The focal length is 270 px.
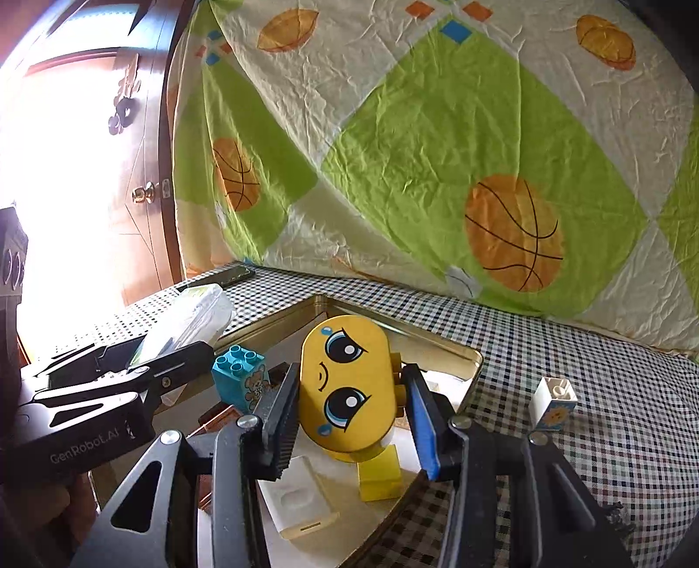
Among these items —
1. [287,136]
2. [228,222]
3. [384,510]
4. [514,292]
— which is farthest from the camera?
[228,222]

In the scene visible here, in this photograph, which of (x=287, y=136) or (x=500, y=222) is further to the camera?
(x=287, y=136)

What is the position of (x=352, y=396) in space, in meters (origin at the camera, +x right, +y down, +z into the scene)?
(0.000, 0.036, 0.098)

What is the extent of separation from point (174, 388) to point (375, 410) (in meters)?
0.096

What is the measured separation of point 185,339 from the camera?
0.129 m

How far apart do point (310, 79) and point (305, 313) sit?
15.01 inches

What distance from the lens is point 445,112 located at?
0.921 ft

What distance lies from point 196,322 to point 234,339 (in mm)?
107

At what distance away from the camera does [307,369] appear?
0.107 meters

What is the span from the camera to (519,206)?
0.956 ft

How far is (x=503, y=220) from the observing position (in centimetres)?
30.9

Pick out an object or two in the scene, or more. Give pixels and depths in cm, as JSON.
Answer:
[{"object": "blue brick", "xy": [239, 372], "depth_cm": 16.9}, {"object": "white case", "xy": [302, 503], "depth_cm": 11.7}, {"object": "tin tray", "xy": [455, 350], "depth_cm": 22.3}, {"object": "yellow face toy", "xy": [345, 389], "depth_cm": 10.0}]

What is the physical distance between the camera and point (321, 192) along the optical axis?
0.434 meters

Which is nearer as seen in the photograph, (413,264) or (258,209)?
(413,264)

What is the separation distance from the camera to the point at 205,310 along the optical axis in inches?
5.52

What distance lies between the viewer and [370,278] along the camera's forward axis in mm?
473

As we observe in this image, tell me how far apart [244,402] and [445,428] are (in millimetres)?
152

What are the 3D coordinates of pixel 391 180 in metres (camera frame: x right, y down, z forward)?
(0.056, -0.174, 0.358)
